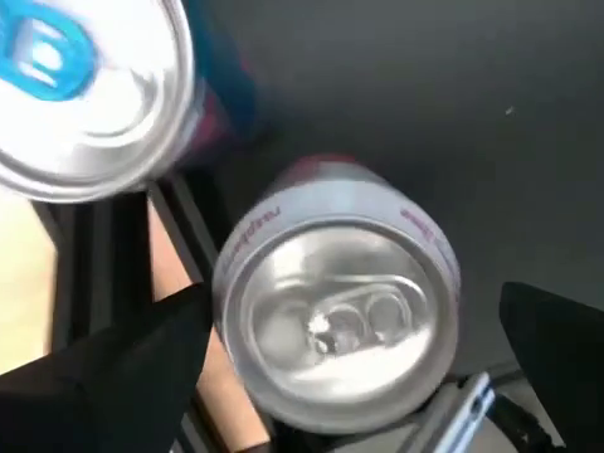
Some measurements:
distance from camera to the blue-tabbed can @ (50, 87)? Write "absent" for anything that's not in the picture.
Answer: 7.3 cm
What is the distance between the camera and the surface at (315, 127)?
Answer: 20.4 cm
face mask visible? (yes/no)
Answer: no
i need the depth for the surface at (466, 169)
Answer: 20.3 cm
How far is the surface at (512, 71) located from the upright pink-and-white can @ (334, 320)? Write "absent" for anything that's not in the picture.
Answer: 16.6 cm
